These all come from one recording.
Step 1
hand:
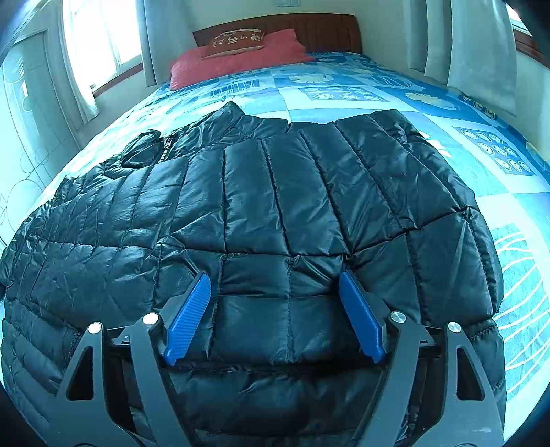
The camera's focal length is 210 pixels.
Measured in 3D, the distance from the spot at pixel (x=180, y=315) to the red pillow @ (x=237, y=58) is 1.217 meters.
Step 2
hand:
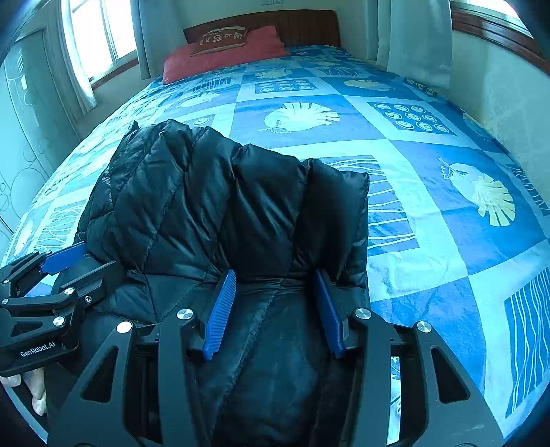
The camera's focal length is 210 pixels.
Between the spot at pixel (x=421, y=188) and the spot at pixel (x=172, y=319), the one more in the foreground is the spot at pixel (x=172, y=319).
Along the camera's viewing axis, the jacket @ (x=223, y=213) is 0.116 meters out.
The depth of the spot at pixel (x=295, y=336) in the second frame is 0.096 meters.
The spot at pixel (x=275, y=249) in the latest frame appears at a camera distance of 0.114 meters.
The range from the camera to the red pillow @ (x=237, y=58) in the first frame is 0.867 meters.
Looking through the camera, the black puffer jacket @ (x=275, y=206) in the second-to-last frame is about 0.147 meters away.
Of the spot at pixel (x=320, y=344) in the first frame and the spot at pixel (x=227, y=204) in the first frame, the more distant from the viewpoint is the spot at pixel (x=227, y=204) in the first frame.
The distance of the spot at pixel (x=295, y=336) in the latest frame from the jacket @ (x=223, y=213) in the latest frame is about 0.077 meters.
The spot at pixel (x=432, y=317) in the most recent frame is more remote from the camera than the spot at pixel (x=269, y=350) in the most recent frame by 0.032 meters.
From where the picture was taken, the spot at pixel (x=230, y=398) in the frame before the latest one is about 0.071 meters away.
